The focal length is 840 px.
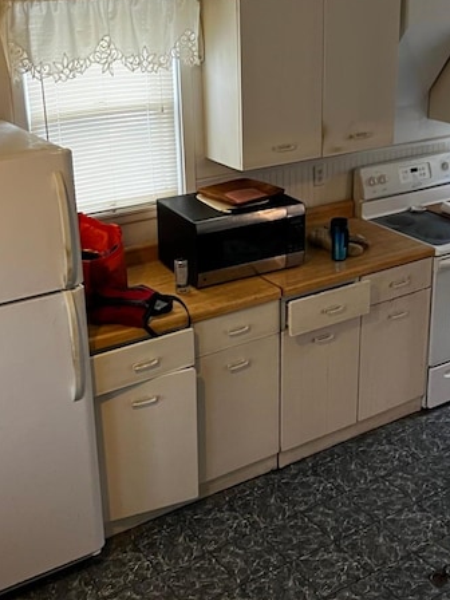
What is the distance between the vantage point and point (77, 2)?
126 inches

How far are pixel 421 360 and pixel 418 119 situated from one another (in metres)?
1.30

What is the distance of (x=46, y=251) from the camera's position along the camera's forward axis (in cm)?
274

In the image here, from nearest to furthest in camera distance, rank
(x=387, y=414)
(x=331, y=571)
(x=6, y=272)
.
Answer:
(x=6, y=272) < (x=331, y=571) < (x=387, y=414)

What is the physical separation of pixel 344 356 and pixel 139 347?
105cm

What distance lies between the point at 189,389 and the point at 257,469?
661 millimetres

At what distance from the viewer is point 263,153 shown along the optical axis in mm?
3589

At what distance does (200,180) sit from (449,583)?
196 centimetres

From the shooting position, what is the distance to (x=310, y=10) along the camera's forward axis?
347cm

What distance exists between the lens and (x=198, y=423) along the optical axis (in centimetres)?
344

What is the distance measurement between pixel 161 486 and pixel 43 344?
0.86 metres

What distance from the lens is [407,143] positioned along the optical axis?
14.4 ft

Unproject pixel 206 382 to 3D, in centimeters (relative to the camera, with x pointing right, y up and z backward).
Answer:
(-7, -32, -340)

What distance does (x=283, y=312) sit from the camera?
3.47 meters

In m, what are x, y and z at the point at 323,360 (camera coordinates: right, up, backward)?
(0.43, -0.26, -3.68)

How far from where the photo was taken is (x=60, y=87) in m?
3.36

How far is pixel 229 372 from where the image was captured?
11.3 feet

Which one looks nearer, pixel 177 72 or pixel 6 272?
pixel 6 272

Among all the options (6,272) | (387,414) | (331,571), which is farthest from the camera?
(387,414)

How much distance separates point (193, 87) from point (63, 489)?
5.76 feet

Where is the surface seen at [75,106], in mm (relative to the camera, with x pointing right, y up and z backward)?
(-617, 801, -3427)

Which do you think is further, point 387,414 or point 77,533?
point 387,414

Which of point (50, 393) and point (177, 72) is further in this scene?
point (177, 72)
